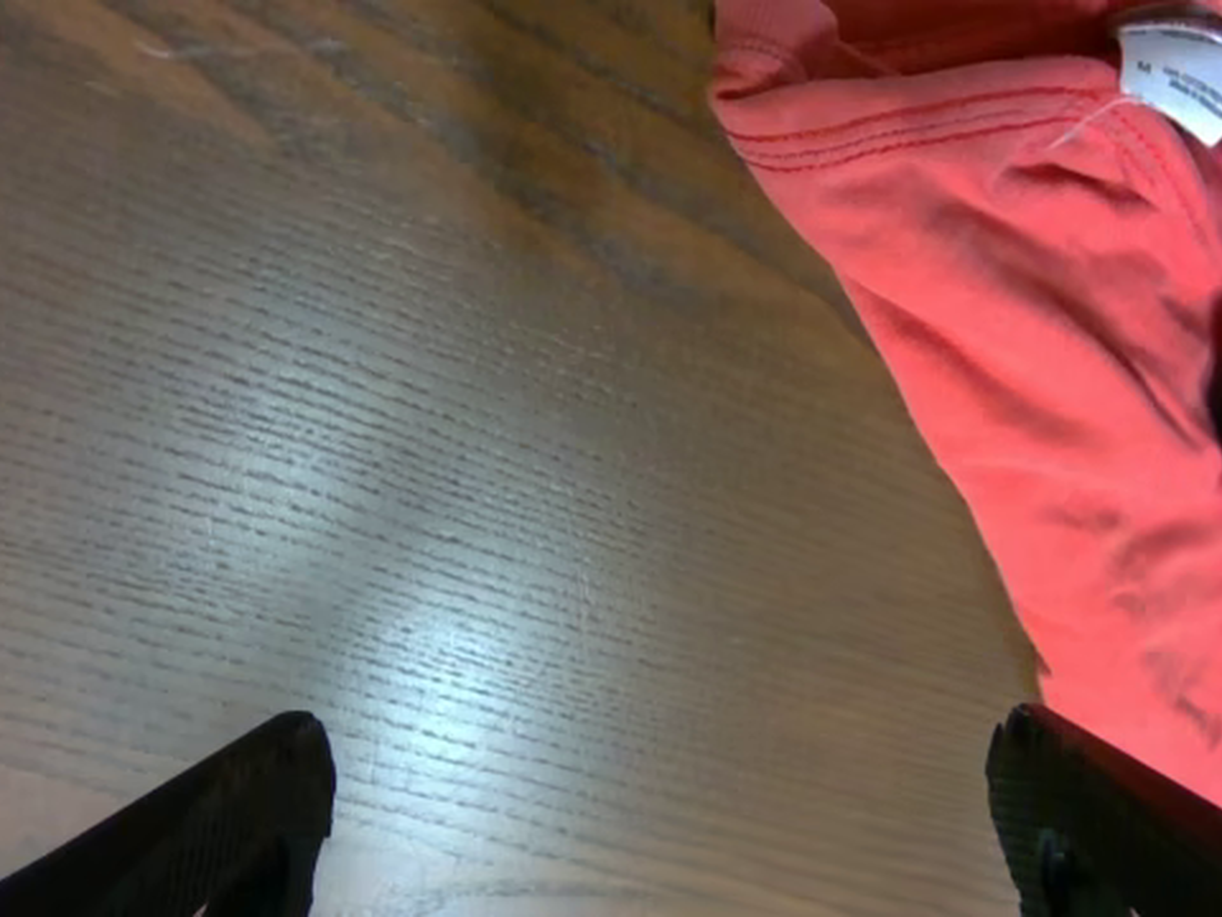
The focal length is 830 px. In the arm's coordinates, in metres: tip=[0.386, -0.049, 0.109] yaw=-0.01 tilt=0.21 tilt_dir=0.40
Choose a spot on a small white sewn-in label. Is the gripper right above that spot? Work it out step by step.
Small white sewn-in label: pixel (1192, 75)
Going straight down, the gripper lands at: (566, 423)
Offset right in the image ≈ 0.139 m
Offset up in the image ≈ 0.080 m
Image right, in the arm's axes = (cos(yaw), sin(yaw)) = (cos(-0.01), sin(-0.01)) = (1.000, -0.010)
Image up, in the arm's axes = (-sin(yaw), cos(yaw)) = (0.010, 1.000)
Move = offset right × image right + offset up × image up = 0.139 × (1.000, -0.010) + 0.080 × (0.010, 1.000) = (0.140, 0.079) m
Goal = tip + move = (0.386, -0.049) + (0.140, 0.079) = (0.526, 0.030) m
Distance to move = √(0.140² + 0.079²) = 0.161 m
Lined up (within 0.02 m)? 0.161 ≥ 0.02, so no
